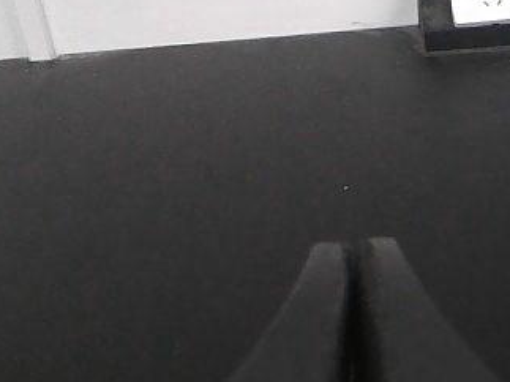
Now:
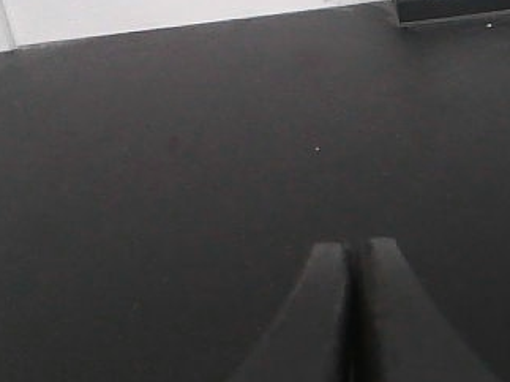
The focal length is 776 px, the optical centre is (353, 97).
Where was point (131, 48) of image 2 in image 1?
[167, 63]
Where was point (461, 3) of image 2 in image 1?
[486, 36]
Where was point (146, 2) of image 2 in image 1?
[181, 17]
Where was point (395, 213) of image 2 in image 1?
[417, 258]
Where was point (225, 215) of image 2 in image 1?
[258, 248]
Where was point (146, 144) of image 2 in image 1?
[182, 168]
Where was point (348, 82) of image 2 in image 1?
[374, 114]
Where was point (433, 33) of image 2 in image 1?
[457, 65]
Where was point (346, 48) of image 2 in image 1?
[373, 75]
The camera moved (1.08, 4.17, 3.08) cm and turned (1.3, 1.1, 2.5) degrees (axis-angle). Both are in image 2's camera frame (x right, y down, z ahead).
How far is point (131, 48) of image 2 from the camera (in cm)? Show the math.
Match in image 1: (167, 63)
Lens distortion: small
With the camera's turn undone = (167, 63) rotated by (-1.3, -1.1, -2.5) degrees = (150, 89)
Parallax in y = 89 - 48 = 41 px
Pixels from centre = 89 - 97 = -8 px
Depth = (focal length × move down - pixels from centre × move ahead) / parallax = (776 × 4.17 - (-8) × 3.08) / 41 = (3235.92 - (-24.64)) / 41 = 3260.56 / 41 = 79.5 cm
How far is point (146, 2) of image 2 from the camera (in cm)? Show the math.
Match in image 1: (181, 17)
Lens distortion: small
With the camera's turn undone = (181, 17) rotated by (-1.3, -1.1, -2.5) degrees = (163, 42)
Parallax in y = 42 - 2 = 40 px
Pixels from centre = 42 - 97 = -55 px
Depth = (focal length × move down - pixels from centre × move ahead) / parallax = (776 × 4.17 - (-55) × 3.08) / 40 = (3235.92 - (-169.4)) / 40 = 3405.32 / 40 = 85.1 cm
